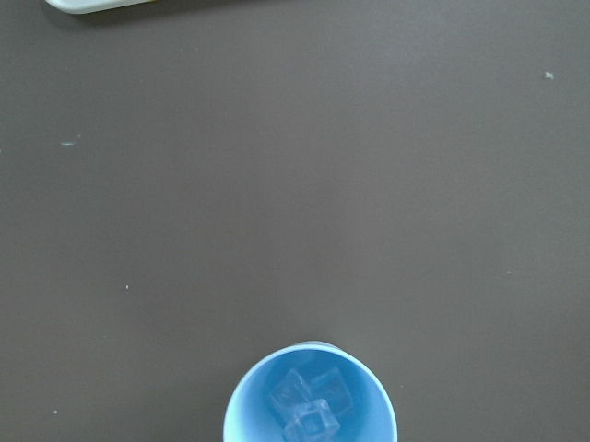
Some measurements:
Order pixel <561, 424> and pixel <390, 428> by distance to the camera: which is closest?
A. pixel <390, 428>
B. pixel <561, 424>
A.
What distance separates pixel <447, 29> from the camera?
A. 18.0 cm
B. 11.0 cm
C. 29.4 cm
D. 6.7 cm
C.
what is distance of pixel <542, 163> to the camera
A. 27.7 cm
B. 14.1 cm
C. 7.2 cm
A.
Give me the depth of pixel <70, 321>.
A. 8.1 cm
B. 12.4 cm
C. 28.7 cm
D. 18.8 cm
C.
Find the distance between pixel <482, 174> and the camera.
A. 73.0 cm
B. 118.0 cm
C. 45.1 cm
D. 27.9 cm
D.
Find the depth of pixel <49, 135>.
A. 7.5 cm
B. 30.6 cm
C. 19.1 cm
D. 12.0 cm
B.
